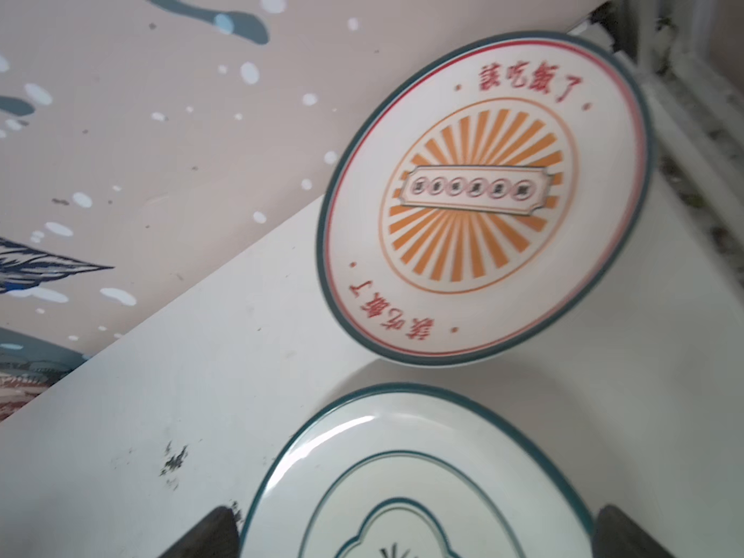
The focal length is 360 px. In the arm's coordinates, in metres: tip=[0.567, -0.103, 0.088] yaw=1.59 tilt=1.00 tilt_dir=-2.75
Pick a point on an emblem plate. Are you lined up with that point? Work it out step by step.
Emblem plate: pixel (404, 446)
Spot straight below the gripper: (490, 513)
Offset right in the picture ≈ -0.038 m
Offset up in the picture ≈ 0.026 m
Picture right, in the arm's axes = (cos(yaw), sin(yaw)) = (cos(1.59), sin(1.59)) = (-0.019, 1.000)
Picture up, in the arm's axes = (-sin(yaw), cos(yaw)) = (-1.000, -0.019)
Move = offset right × picture right + offset up × picture up = -0.038 × (-0.019, 1.000) + 0.026 × (-1.000, -0.019) = (-0.025, -0.038) m
New position = tip + move = (0.567, -0.103) + (-0.025, -0.038) = (0.542, -0.141) m
Length of the move = √((-0.025)² + (-0.038)²) = 0.045 m
Lined up (within 0.02 m)? 0.045 ≥ 0.02, so no
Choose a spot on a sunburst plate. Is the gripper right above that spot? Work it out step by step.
Sunburst plate: pixel (483, 194)
Spot straight below the gripper: (490, 513)
Offset right in the picture ≈ 0.013 m
Offset up in the picture ≈ 0.143 m
Picture right, in the arm's axes = (cos(yaw), sin(yaw)) = (cos(1.59), sin(1.59)) = (-0.019, 1.000)
Picture up, in the arm's axes = (-sin(yaw), cos(yaw)) = (-1.000, -0.019)
Move = offset right × picture right + offset up × picture up = 0.013 × (-0.019, 1.000) + 0.143 × (-1.000, -0.019) = (-0.143, 0.010) m
New position = tip + move = (0.567, -0.103) + (-0.143, 0.010) = (0.424, -0.093) m
Length of the move = √((-0.143)² + 0.010²) = 0.143 m
Lined up (within 0.02 m)? 0.143 ≥ 0.02, so no
